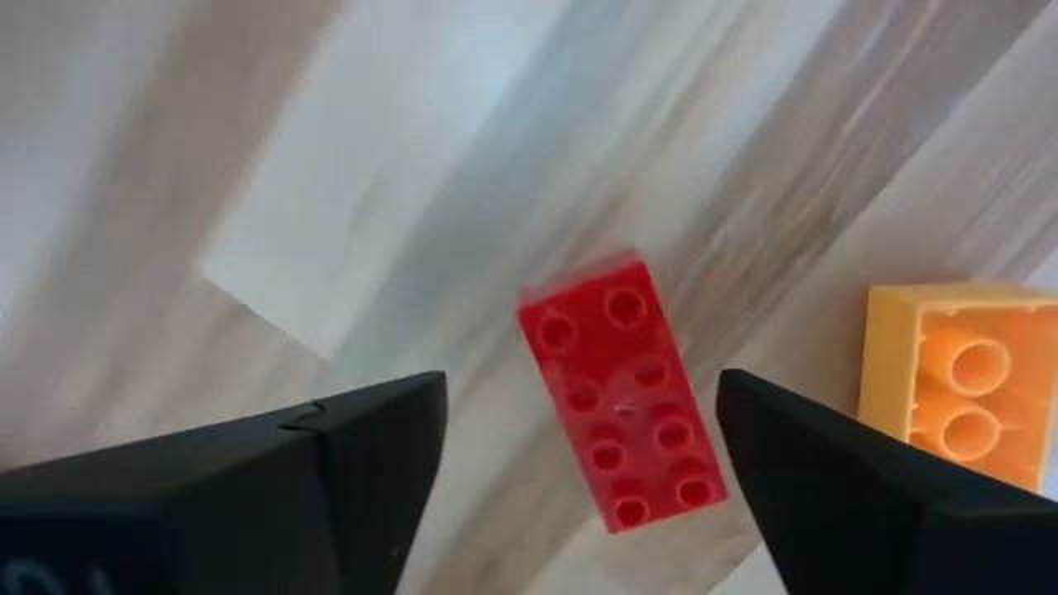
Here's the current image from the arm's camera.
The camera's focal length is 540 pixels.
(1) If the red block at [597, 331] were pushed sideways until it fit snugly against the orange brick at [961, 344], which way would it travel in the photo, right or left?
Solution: right
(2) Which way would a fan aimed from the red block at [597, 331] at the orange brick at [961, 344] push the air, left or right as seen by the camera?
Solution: right
